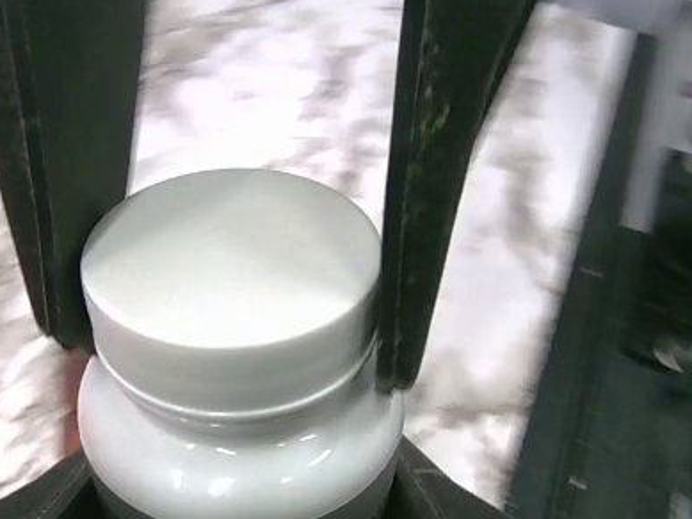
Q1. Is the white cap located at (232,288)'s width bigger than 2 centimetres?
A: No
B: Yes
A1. B: Yes

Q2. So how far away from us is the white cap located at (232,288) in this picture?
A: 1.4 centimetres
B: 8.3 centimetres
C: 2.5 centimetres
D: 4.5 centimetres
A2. B: 8.3 centimetres

